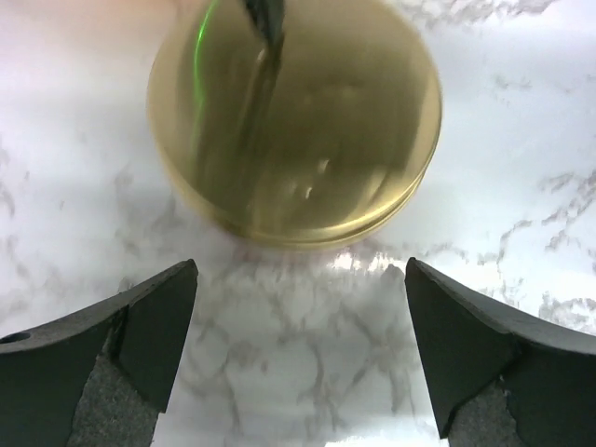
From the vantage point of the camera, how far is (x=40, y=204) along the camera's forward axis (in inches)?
6.19

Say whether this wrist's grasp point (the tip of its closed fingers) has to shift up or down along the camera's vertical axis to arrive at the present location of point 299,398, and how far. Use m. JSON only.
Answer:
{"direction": "down", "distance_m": 0.052}

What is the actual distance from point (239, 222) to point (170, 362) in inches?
2.41

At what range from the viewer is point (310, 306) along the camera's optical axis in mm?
155

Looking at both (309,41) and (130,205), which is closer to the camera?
(309,41)

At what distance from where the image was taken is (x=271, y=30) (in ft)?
0.31

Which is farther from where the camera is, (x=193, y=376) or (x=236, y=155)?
(x=193, y=376)

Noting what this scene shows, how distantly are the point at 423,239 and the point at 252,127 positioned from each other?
0.10 meters

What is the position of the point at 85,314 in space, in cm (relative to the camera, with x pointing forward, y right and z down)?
(9.2, -5.6, 2.3)

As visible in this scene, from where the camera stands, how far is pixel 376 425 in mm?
147

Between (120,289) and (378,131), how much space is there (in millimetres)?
122

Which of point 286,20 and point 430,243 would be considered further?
point 430,243

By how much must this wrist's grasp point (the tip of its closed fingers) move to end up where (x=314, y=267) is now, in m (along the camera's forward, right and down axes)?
(0.009, 0.006, 0.000)

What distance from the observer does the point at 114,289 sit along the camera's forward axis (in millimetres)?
152

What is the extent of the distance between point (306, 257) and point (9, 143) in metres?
0.14

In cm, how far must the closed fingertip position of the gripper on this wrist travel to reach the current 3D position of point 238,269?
2.7

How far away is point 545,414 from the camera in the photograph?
0.211 ft

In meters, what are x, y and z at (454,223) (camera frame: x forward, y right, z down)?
(0.165, 0.069, -0.001)

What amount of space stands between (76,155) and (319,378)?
0.14 m

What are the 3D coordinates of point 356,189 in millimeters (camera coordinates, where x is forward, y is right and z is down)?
(98, 14, -10)

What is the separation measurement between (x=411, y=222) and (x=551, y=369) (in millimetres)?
106

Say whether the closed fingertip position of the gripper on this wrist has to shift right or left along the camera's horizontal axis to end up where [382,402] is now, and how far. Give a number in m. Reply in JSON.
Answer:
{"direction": "right", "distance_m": 0.034}

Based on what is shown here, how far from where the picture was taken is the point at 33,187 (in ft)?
0.52

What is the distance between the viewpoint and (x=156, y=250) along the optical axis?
15.6 cm

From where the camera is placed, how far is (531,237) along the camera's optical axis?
0.543 feet
